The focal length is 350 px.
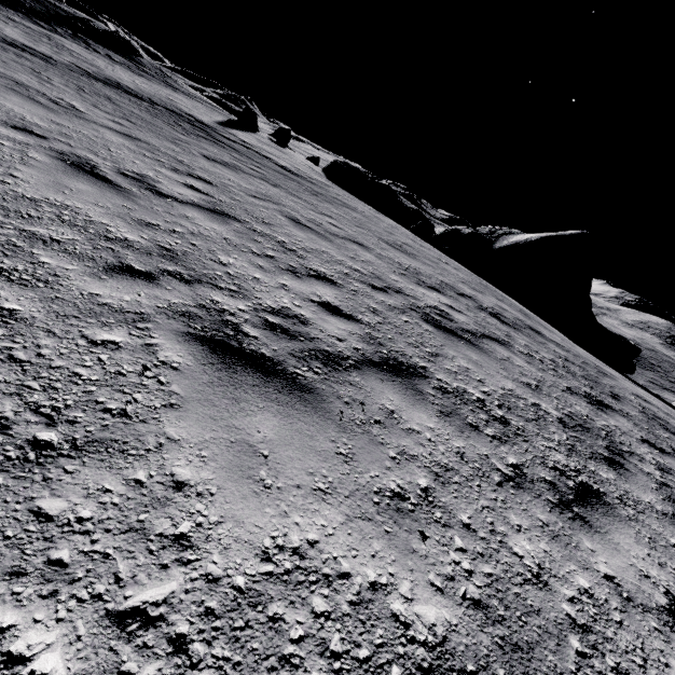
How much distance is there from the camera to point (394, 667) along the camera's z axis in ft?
4.76

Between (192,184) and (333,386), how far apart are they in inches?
223

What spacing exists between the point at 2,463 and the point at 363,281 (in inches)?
211

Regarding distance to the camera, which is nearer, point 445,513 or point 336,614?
point 336,614

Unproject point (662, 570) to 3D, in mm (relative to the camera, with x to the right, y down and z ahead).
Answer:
(2690, 1928, 2882)

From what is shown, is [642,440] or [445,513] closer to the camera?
[445,513]

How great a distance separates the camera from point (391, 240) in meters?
12.0

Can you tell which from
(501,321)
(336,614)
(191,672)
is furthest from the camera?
(501,321)

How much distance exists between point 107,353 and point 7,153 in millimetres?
3837

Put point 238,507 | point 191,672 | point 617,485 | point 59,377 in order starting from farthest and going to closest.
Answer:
point 617,485
point 59,377
point 238,507
point 191,672

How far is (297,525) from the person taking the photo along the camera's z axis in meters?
1.78

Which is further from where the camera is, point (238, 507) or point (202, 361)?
point (202, 361)

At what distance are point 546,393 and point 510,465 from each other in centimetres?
285

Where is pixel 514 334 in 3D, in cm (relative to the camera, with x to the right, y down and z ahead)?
(430, -7, 838)

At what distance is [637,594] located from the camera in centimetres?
251

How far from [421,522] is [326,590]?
2.71 ft

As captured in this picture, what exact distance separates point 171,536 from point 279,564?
1.62 feet

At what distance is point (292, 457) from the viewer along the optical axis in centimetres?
215

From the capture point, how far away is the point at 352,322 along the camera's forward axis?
4.41 metres

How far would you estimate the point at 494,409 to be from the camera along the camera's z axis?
4106 mm

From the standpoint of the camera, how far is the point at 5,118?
5.10 m

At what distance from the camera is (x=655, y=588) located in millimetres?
2654

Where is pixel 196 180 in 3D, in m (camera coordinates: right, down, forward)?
(-2.89, -3.24, 7.07)
